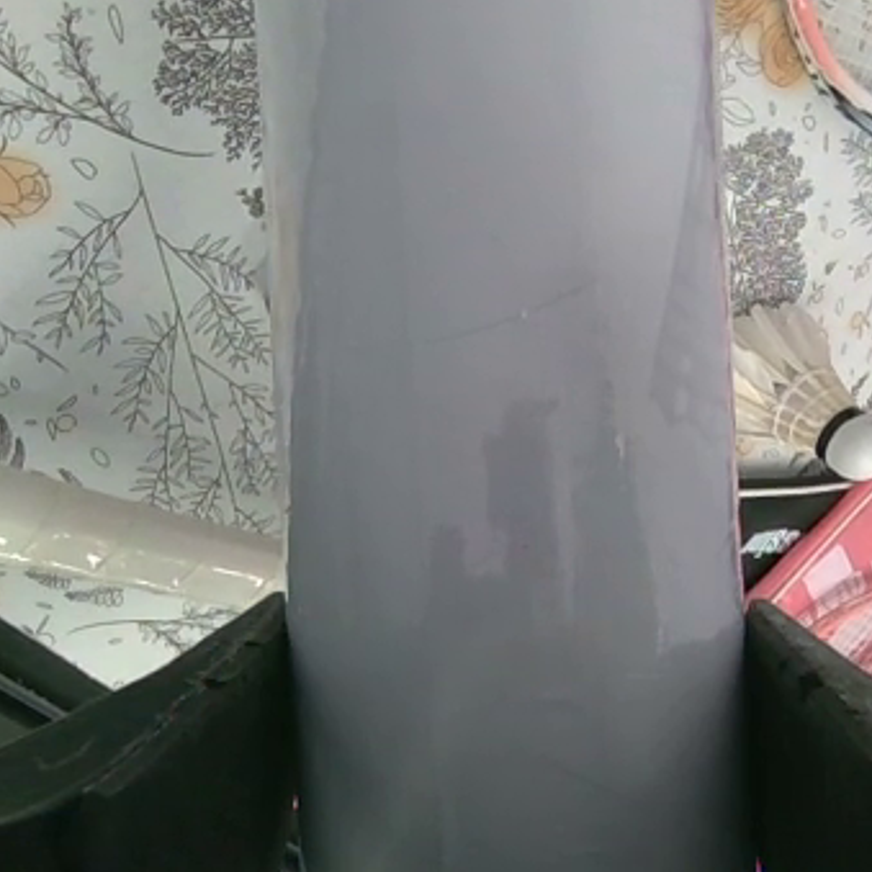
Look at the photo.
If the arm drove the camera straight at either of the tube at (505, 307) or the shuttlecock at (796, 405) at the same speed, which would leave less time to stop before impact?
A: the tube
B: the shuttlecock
A
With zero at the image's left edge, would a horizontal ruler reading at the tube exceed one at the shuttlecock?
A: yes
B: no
B
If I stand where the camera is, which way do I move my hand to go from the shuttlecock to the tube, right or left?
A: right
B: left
B
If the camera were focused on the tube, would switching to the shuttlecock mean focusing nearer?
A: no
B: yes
A
